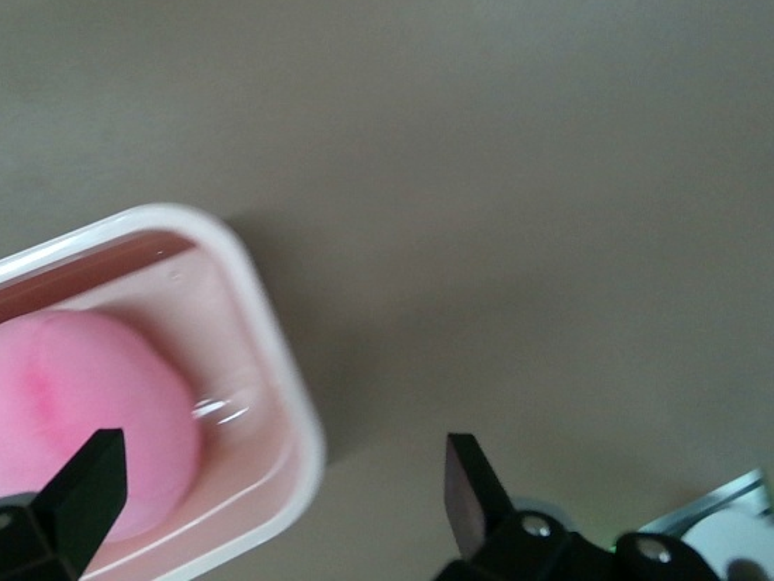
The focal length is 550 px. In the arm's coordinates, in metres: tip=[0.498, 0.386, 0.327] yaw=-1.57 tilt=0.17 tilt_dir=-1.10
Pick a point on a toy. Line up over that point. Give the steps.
Toy: at (49, 377)
Going straight down, the gripper lands at: (261, 320)
Offset right in the image ≈ -0.137 m
Offset up in the image ≈ -0.031 m
Image right, in the arm's axes = (cos(yaw), sin(yaw)) = (cos(-1.57), sin(-1.57)) = (0.001, -1.000)
Image up, in the arm's axes = (-sin(yaw), cos(yaw)) = (1.000, 0.001)
Move = offset right × image right + offset up × image up = -0.137 × (0.001, -1.000) + (-0.031) × (1.000, 0.001) = (-0.031, 0.137) m
Target = tip + move = (0.498, 0.386) + (-0.031, 0.137) = (0.467, 0.523) m
Length of the move = √((-0.031)² + 0.137²) = 0.140 m
Lined up before moving (within 0.02 m)? 0.140 ≥ 0.02, so no
